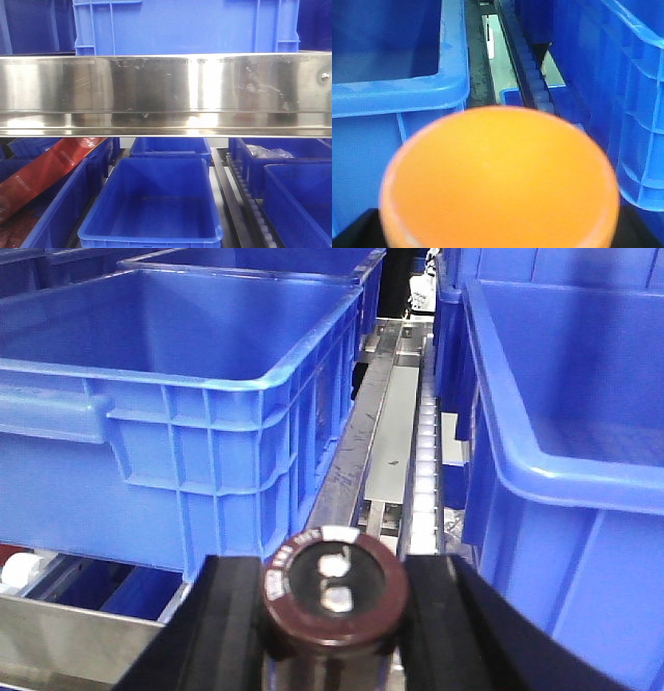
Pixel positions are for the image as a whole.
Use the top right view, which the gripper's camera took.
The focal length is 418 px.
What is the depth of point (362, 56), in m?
0.673
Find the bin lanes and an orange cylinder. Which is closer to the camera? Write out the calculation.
Bin lanes: at (524, 66), depth ≈ 63.3 cm
Orange cylinder: at (499, 201), depth ≈ 7.7 cm
Compare the depths: 7.7 < 63.3
Answer: orange cylinder
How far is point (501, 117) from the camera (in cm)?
9.5
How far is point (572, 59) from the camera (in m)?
0.539
